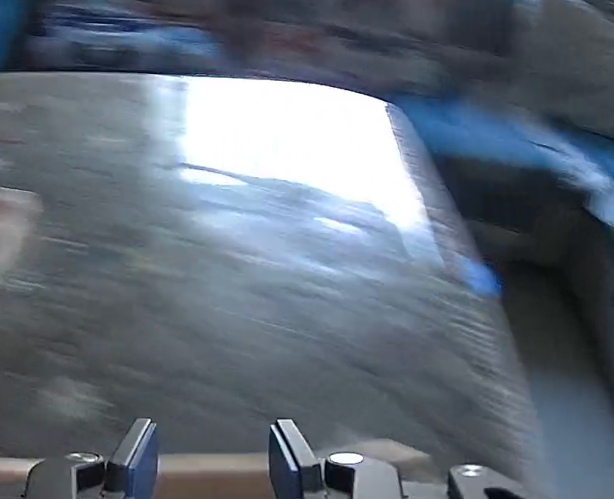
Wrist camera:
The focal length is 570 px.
- I'd like the distance from the camera to the grey quilted tabletop at (212, 255). [feet]
- Approximately 1.0 feet
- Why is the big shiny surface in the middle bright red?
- The big shiny surface isn't red; it's grey, with a bright white glare on it.
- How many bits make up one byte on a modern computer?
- Eight bits
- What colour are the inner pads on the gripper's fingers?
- The inner pads are dark blue.
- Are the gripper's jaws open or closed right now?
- The gripper is open, with a clear gap between its two jaws.
- camera to the spot at pixel (252, 42) distance pls
[feet]
- Approximately 5.6 feet
- Report the depth value at the spot at pixel (445, 129). [feet]
- Approximately 4.9 feet
